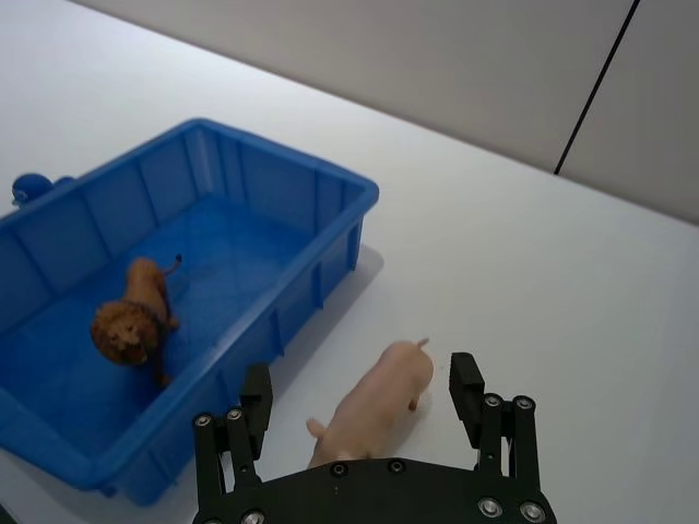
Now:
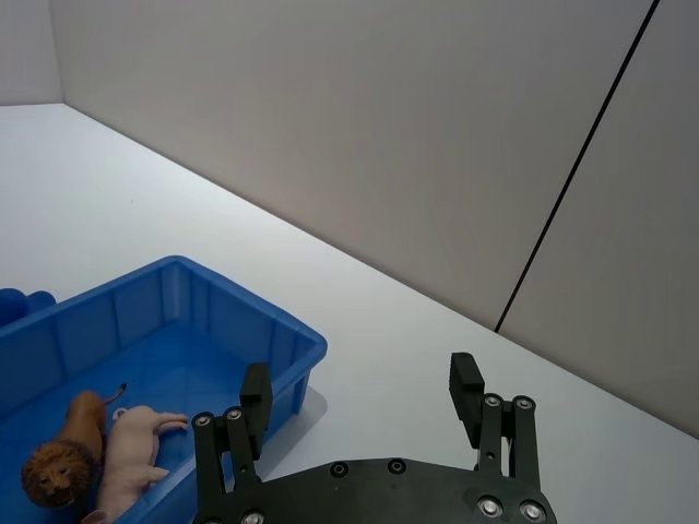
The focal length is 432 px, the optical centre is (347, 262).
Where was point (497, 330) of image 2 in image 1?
[557, 171]
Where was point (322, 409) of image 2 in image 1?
[378, 266]
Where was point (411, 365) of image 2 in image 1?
[467, 214]
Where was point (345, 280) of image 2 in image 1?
[383, 137]
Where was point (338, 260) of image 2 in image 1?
[371, 119]
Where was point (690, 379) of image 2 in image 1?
out of view
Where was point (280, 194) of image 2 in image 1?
[297, 55]
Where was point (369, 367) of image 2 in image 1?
[422, 220]
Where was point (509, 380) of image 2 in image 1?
[575, 219]
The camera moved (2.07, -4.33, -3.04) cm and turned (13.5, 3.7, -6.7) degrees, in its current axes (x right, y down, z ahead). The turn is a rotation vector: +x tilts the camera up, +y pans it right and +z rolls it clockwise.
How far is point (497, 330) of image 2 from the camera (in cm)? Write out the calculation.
Match in image 1: (557, 171)
Lens distortion: small
Without the rotation = (557, 171) rotated by (-13.5, -3.7, 6.7) degrees = (524, 297)
Parallax in y = 297 - 330 = -33 px
Pixels from centre = 297 - 262 = 35 px
Depth = (focal length * move down - pixels from centre * move ahead) / parallax = (432 * (-4.33) - 35 * (-3.04)) / (-33) = (-1870.56 - (-106.4)) / (-33) = -1764.16 / (-33) = 53.5 cm
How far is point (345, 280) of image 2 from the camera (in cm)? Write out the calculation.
Match in image 1: (383, 137)
Lens distortion: small
Without the rotation = (383, 137) rotated by (-13.5, -3.7, 6.7) degrees = (362, 245)
Parallax in y = 245 - 280 = -35 px
Pixels from centre = 245 - 262 = -17 px
Depth = (focal length * move down - pixels from centre * move ahead) / parallax = (432 * (-4.33) - (-17) * (-3.04)) / (-35) = (-1870.56 - 51.68) / (-35) = -1922.24 / (-35) = 54.9 cm
